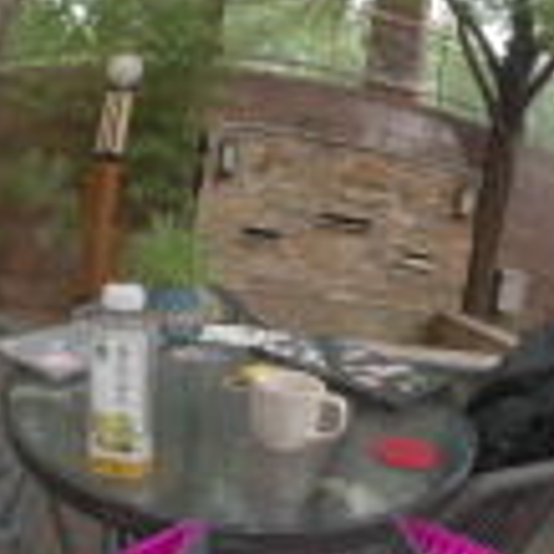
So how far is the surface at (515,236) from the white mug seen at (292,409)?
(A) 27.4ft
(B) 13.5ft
B
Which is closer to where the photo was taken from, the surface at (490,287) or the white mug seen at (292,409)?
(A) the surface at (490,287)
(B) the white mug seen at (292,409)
B
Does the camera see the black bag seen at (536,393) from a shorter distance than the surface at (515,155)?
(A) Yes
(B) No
A
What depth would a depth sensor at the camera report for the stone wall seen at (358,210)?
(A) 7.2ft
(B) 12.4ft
B
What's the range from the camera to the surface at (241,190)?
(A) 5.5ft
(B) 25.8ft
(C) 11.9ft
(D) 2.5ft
C
